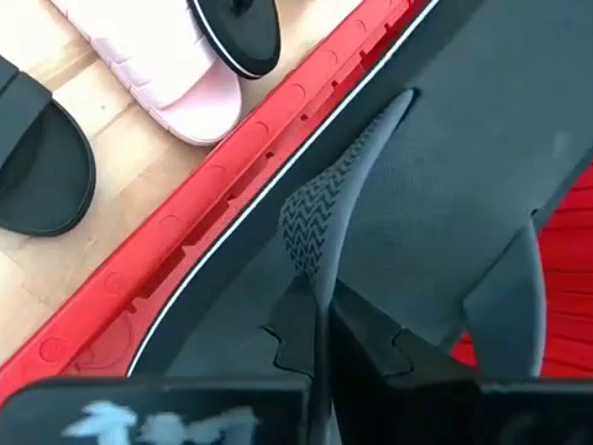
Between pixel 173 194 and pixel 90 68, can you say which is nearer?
pixel 173 194

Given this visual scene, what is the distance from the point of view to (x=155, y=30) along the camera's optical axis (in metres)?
0.308

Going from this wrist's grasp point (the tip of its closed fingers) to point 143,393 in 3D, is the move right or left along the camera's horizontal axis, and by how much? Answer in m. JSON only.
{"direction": "left", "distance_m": 0.018}

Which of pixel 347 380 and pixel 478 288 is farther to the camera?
pixel 478 288

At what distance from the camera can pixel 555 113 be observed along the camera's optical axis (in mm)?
145

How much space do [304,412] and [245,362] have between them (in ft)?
0.087

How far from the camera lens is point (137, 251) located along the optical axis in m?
0.162

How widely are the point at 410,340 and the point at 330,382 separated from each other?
0.091ft

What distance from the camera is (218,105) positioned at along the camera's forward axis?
36.6cm

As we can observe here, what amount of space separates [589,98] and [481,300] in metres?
0.083

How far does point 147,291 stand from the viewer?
0.170 metres

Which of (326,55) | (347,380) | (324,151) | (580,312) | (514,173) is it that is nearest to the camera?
(347,380)

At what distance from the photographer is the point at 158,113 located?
34.6cm

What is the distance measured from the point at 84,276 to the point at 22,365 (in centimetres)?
20.7

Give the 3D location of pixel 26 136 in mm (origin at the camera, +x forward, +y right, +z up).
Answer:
(283, -200, 64)

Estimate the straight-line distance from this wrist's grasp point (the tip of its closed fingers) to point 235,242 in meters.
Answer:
0.029

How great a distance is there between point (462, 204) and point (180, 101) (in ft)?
0.920

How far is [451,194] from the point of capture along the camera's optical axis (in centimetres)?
13.6

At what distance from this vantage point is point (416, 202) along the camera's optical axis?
5.19 inches

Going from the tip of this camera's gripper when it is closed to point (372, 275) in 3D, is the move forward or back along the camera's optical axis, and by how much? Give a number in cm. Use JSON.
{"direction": "forward", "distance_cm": 2.2}

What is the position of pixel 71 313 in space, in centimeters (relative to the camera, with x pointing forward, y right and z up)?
(14.6, -8.6, -3.5)

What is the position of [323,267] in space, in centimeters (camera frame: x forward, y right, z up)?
(9.2, 0.6, -1.0)

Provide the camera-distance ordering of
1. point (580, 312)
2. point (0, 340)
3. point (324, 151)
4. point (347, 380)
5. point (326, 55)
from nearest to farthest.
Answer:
point (347, 380) → point (324, 151) → point (326, 55) → point (0, 340) → point (580, 312)

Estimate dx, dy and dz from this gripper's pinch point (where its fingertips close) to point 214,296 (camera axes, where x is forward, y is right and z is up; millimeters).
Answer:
(14, -31, -4)

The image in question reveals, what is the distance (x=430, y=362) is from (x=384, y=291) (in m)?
0.074

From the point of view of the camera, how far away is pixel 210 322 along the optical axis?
0.124 metres

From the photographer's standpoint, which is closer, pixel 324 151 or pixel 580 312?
pixel 324 151
